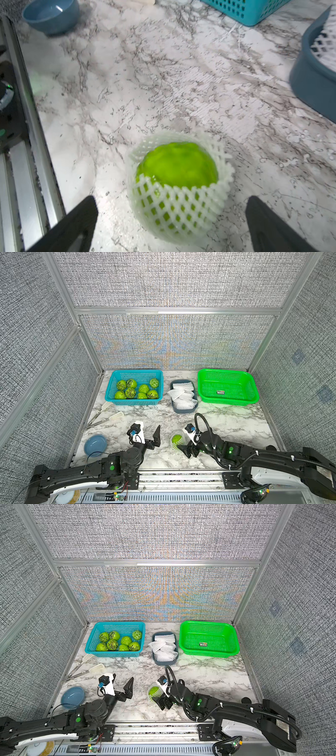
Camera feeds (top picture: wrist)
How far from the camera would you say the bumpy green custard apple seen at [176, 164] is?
The bumpy green custard apple seen at [176, 164] appears at a camera distance of 13.4 cm.

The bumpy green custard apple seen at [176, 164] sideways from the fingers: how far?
To be in line with the bumpy green custard apple seen at [176, 164], the fingertips should slide 0.1 cm right.

